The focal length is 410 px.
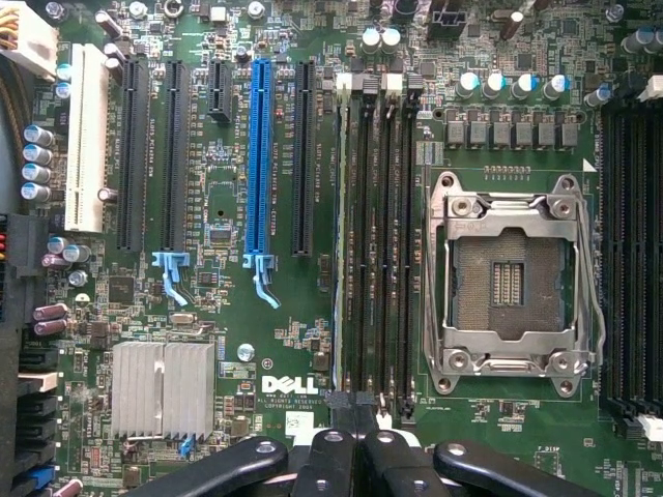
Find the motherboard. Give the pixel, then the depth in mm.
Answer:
(217, 208), 197 mm

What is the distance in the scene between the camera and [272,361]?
0.635 feet

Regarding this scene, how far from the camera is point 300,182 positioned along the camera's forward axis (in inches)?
7.53

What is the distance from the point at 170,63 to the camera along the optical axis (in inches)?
7.48

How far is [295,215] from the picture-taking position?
19.1 cm

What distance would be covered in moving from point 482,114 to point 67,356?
0.232 metres

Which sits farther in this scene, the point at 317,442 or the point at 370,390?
the point at 370,390

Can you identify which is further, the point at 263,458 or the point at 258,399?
the point at 258,399

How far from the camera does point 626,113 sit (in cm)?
18.7

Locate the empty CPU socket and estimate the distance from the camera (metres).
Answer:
(511,275), 0.189 metres

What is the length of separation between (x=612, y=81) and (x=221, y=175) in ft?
0.634

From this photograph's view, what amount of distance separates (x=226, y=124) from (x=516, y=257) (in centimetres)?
15.2

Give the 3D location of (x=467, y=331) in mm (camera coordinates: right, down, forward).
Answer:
(63, 36, 186)

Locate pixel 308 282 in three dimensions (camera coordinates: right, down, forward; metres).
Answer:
(-0.011, 0.014, 0.194)

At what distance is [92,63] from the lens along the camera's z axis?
18.8cm

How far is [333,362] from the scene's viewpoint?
19.1cm

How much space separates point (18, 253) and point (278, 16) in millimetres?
163

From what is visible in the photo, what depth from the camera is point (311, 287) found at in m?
0.194
